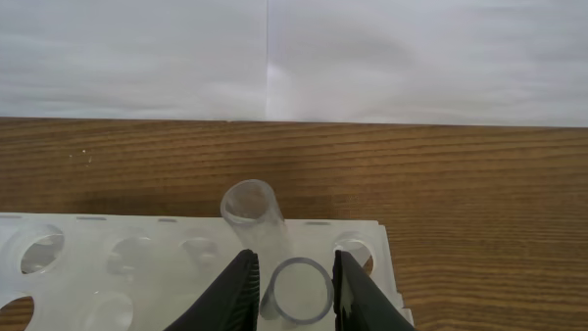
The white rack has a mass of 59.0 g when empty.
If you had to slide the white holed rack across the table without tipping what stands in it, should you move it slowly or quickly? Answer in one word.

Slowly

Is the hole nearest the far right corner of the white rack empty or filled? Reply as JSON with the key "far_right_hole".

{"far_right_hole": "empty"}

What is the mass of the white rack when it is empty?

The empty white rack has a mass of 59.0 g.

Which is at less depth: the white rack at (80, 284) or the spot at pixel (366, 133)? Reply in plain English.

The white rack at (80, 284) is closer.

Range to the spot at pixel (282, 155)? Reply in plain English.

It's 10.7 inches away.

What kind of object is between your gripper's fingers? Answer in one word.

Tube

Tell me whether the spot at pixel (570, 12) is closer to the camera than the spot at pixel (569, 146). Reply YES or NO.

YES

